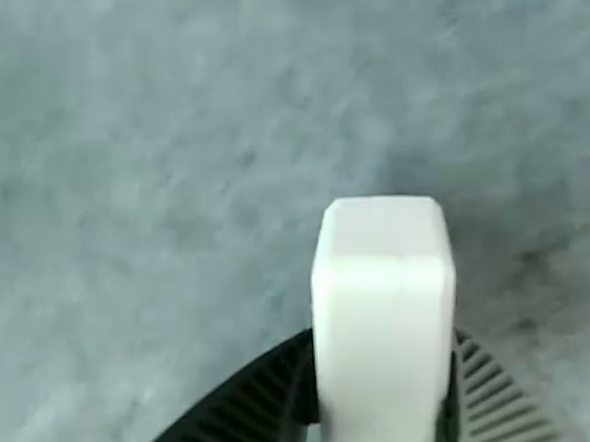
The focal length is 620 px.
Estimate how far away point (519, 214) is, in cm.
11.3
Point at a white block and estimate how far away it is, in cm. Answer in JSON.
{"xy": [382, 273], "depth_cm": 9.2}
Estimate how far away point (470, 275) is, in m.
0.119
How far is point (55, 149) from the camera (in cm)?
12.1
